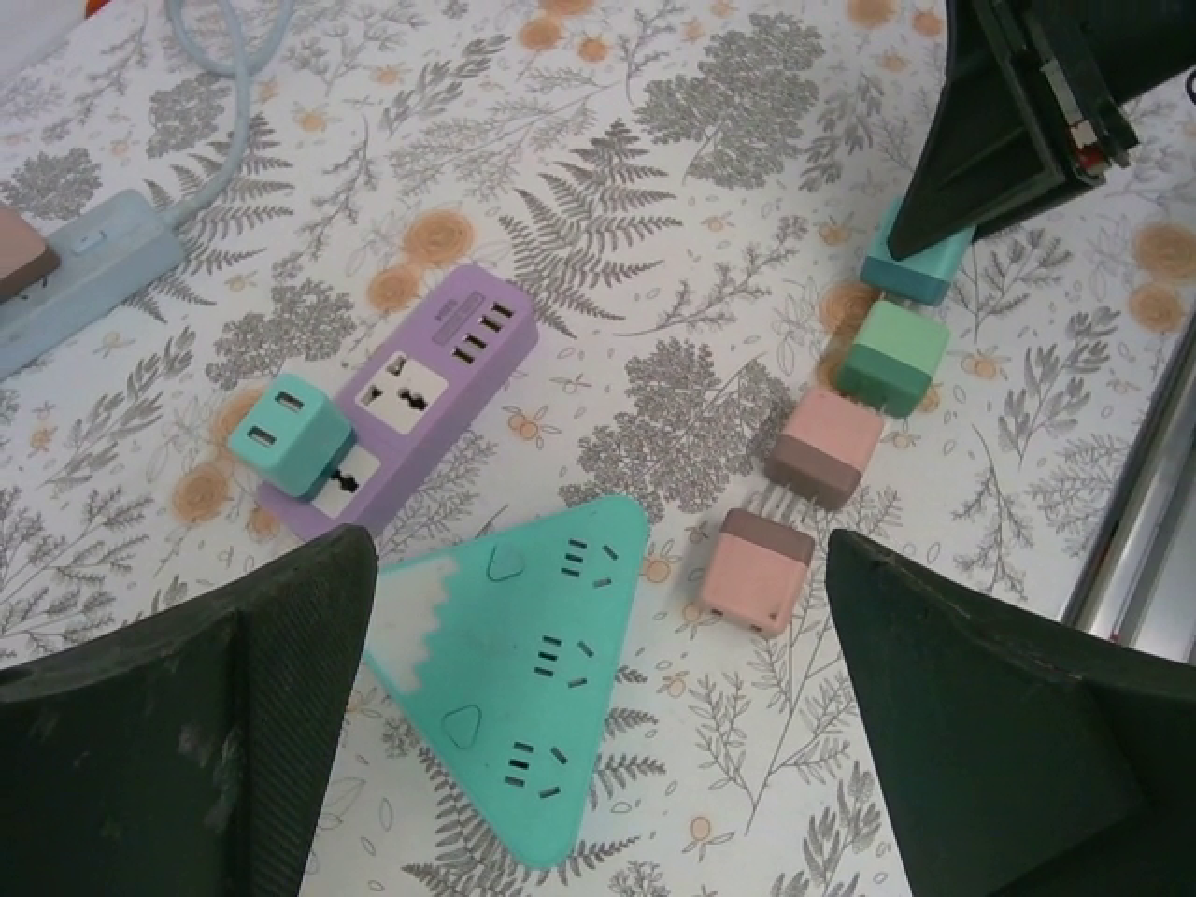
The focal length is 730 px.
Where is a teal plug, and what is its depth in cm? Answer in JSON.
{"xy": [290, 434], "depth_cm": 29.4}
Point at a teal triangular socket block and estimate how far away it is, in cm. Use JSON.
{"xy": [533, 683], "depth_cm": 29.2}
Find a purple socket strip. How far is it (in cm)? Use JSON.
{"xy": [421, 384], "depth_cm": 35.2}
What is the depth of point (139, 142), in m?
0.462
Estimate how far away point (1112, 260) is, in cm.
40.0
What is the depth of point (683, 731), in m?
0.316
